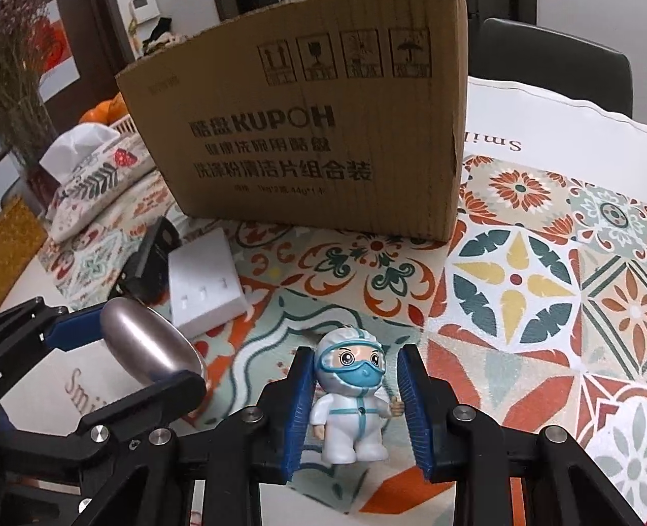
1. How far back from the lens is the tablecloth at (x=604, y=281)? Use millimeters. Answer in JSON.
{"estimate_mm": 140}
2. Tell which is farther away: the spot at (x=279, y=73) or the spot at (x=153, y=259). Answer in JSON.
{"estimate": "spot at (x=153, y=259)"}
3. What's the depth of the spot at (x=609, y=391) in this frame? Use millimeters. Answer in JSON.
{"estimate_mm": 99}
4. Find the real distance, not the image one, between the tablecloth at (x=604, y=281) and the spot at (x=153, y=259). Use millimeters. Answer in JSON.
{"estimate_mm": 317}
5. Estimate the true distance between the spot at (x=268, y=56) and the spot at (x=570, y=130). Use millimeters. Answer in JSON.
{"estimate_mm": 365}
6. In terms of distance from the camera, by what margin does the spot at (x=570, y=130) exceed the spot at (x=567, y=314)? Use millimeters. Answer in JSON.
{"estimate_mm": 136}
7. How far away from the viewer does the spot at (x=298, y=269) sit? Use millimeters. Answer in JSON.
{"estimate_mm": 201}
